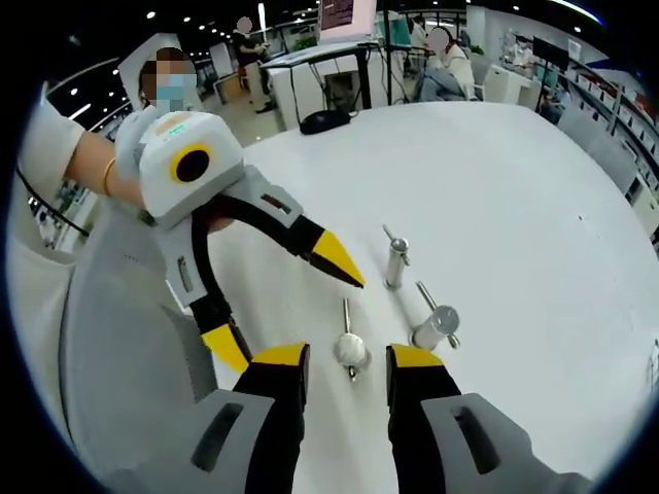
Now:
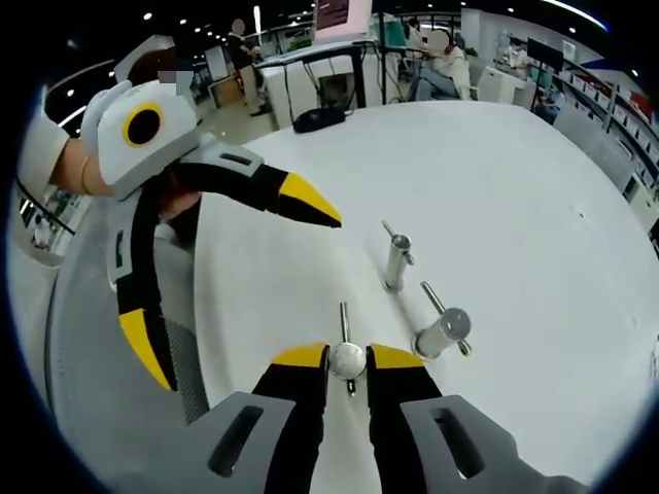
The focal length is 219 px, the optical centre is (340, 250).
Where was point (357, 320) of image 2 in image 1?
[358, 314]
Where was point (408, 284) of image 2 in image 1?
[405, 283]
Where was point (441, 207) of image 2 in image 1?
[440, 210]
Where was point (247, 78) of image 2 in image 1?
[252, 75]
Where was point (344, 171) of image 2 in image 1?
[349, 174]
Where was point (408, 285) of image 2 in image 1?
[405, 284]
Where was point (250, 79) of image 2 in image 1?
[256, 77]
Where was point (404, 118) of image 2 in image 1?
[408, 121]
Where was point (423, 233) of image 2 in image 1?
[420, 235]
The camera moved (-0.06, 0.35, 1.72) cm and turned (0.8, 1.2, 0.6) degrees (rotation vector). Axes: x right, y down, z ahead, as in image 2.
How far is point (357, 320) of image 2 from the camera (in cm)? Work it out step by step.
In image 1: (358, 314)
Lens distortion: small
Corrected for the turn = (358, 314) rotated by (-0.8, -1.2, -0.6) degrees = (354, 317)
Disparity in x = 354 - 357 = -3 px, too small to triangulate
Depth by eye ≈ 17.3 cm
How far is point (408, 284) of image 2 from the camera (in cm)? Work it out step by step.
In image 1: (405, 283)
Lens distortion: small
Corrected for the turn = (405, 283) rotated by (-0.8, -1.2, -0.6) degrees = (401, 285)
Disparity in x = 401 - 408 = -7 px, too small to triangulate
Depth by eye ≈ 18.6 cm
